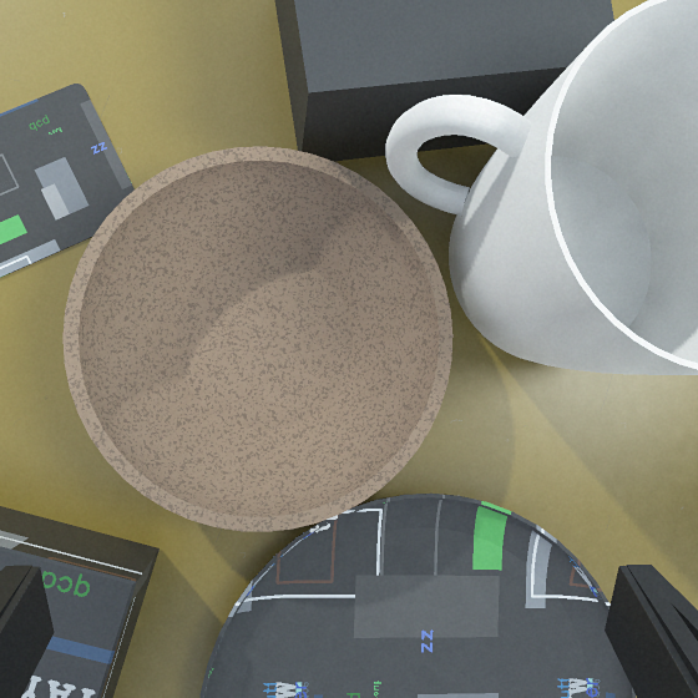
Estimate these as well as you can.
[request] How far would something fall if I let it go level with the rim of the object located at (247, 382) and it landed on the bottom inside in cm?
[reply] 3 cm.
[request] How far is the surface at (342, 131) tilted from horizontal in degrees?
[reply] 90°.
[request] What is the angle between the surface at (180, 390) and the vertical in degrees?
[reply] 54°.
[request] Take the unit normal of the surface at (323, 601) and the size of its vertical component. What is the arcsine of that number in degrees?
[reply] 90°.
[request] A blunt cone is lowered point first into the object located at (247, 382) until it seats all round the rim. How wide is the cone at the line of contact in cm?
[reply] 11 cm.
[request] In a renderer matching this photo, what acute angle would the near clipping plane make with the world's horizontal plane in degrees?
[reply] 7°.
